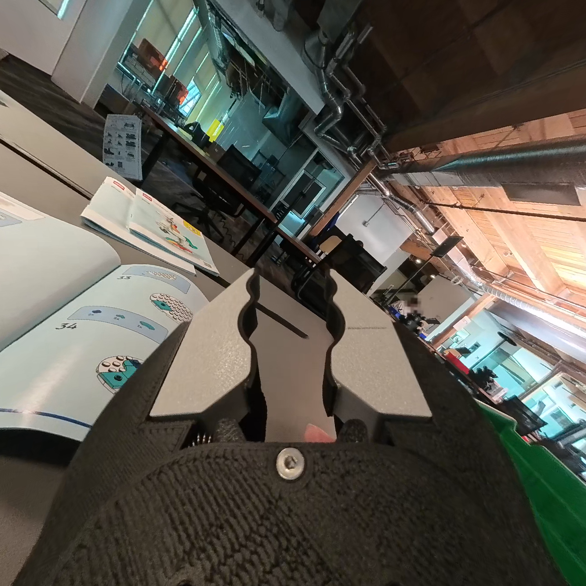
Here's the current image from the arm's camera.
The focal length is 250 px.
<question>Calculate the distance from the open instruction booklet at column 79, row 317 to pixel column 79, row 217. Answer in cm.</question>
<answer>16.4 cm</answer>
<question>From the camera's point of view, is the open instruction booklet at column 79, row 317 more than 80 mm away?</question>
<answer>Yes</answer>
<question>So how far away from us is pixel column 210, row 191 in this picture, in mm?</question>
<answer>2529 mm</answer>
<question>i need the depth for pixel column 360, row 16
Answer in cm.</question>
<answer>292.5 cm</answer>
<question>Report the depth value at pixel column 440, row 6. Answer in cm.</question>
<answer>255.6 cm</answer>
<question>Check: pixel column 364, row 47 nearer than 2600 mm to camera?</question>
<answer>No</answer>
